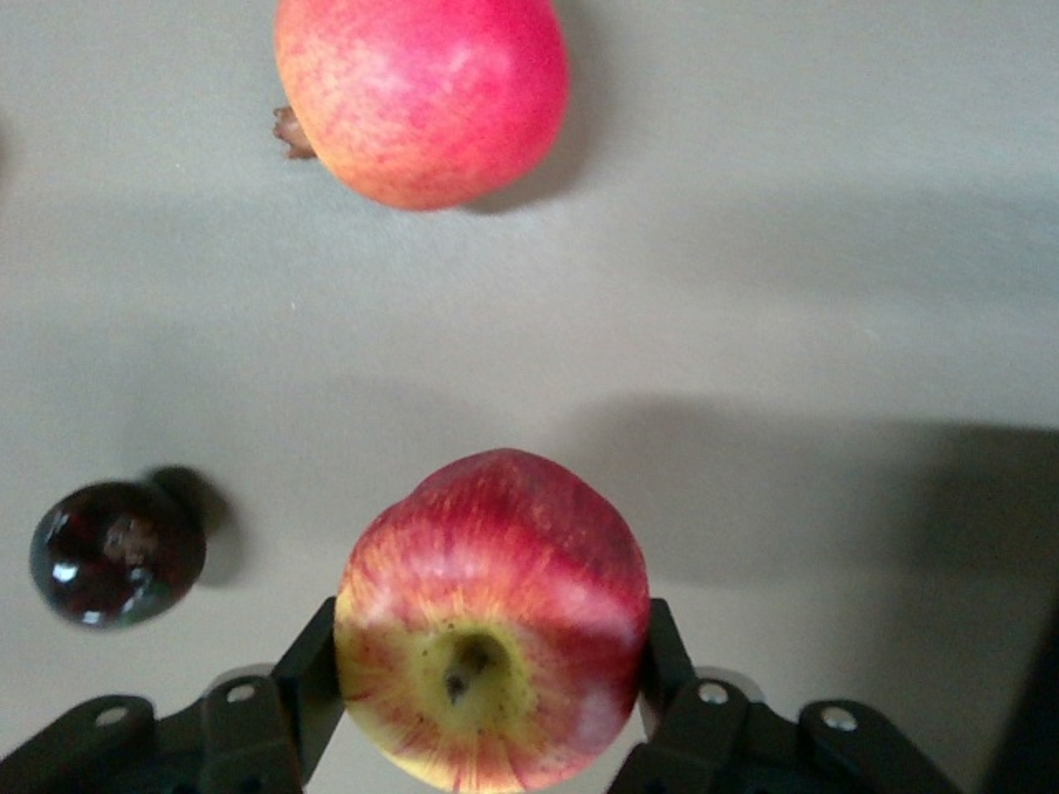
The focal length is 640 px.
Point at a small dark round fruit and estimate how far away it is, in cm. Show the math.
Location: (116, 551)
Opposite edges: (61, 501), (167, 608)
Size in pixels = sqrt((167 - 61)**2 + (608 - 501)**2) = 151 px
Physical size ~ 5.8 cm
Distance = focal length * physical size / size in pixels = 640 * 5.8 / 151 = 24.6 cm
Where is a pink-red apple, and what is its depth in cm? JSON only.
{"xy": [422, 93], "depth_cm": 15.3}
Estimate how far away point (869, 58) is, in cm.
18.9
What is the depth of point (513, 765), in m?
0.13
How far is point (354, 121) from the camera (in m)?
0.16
